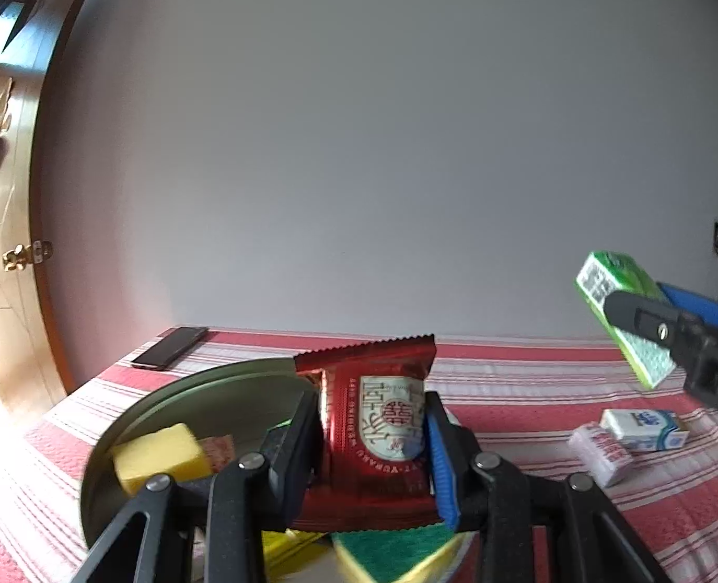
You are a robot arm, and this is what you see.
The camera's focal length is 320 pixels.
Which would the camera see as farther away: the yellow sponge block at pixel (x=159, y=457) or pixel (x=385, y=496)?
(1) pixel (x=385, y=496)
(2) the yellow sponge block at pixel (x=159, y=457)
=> 2
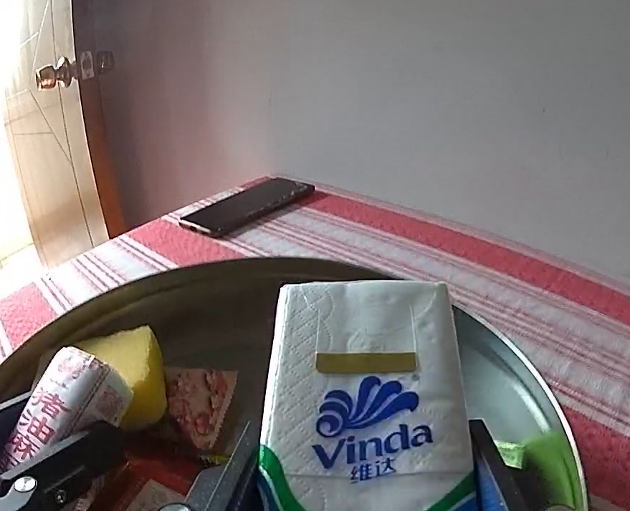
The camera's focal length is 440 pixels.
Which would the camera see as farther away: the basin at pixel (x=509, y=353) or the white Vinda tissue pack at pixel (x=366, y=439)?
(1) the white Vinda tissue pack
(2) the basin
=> 2
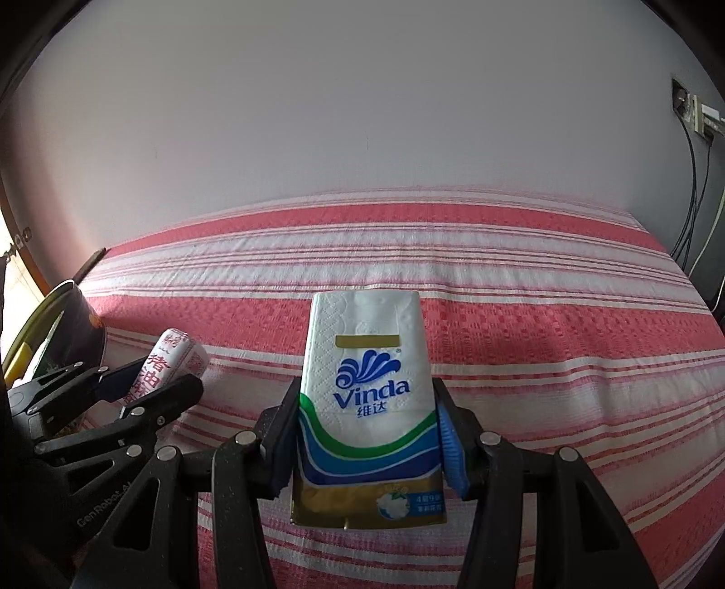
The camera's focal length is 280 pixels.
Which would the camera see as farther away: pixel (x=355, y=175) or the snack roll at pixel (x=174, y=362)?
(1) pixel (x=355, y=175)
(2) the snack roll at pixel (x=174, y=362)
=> 1
